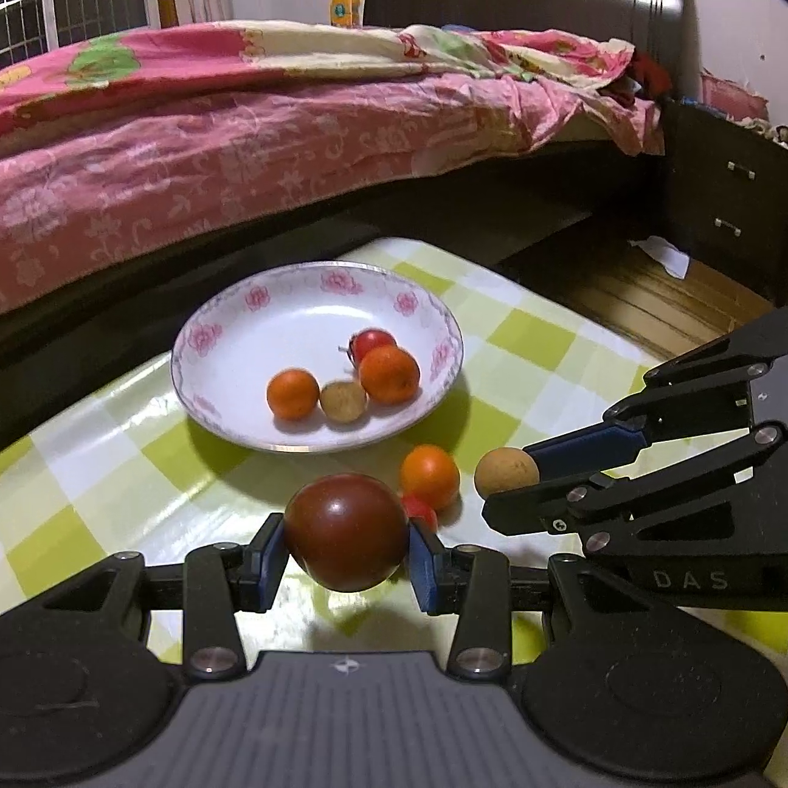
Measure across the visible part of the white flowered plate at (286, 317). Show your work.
Real size ≈ 17.6 cm
Opposite edges: (172, 378), (461, 337)
Apparent size = √((461 - 172)² + (378 - 337)²) = 292 px
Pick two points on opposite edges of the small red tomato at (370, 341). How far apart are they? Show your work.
Real size ≈ 2.8 cm
Opposite edges: (348, 356), (387, 332)
Apparent size = √((387 - 348)² + (356 - 332)²) = 46 px
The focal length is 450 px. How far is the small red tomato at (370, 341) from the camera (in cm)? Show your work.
Depth = focal length · real size / apparent size = 450 · 2.8 / 46 = 27.4 cm
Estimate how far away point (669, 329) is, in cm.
77.4
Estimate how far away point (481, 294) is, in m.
0.35
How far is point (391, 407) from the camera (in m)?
0.26
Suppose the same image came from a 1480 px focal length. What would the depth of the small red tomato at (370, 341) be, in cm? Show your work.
Depth = focal length · real size / apparent size = 1480 · 2.8 / 46 = 90.1 cm
